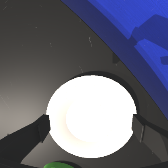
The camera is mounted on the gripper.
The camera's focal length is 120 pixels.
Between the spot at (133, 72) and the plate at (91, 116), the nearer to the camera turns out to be the plate at (91, 116).
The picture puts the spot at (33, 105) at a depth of 28 centimetres.
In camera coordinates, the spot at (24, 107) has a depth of 28 centimetres.
